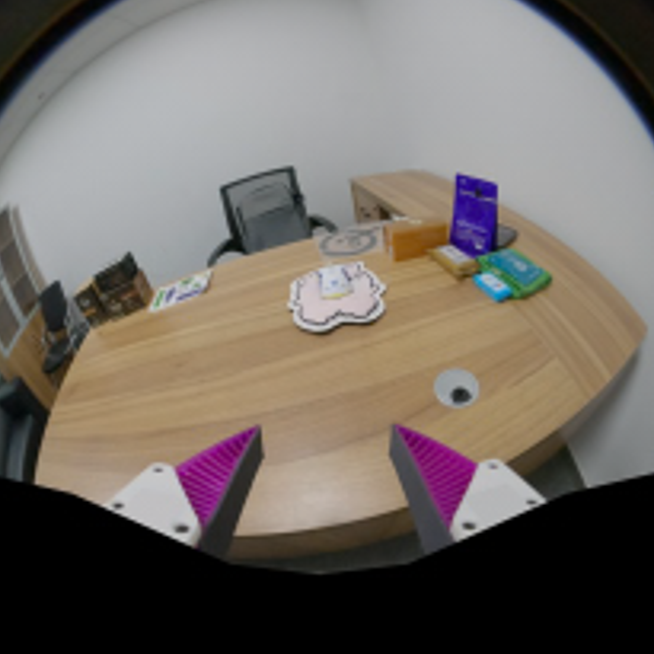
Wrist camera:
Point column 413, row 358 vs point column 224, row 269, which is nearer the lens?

point column 413, row 358

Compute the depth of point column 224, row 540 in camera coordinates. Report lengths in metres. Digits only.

0.075

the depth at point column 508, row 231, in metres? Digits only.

0.701

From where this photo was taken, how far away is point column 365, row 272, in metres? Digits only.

0.661

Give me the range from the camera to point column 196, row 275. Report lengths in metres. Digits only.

0.844

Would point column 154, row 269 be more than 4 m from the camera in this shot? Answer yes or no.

No

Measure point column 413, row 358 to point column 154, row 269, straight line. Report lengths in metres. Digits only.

2.108

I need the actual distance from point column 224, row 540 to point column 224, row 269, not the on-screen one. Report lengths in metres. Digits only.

0.857

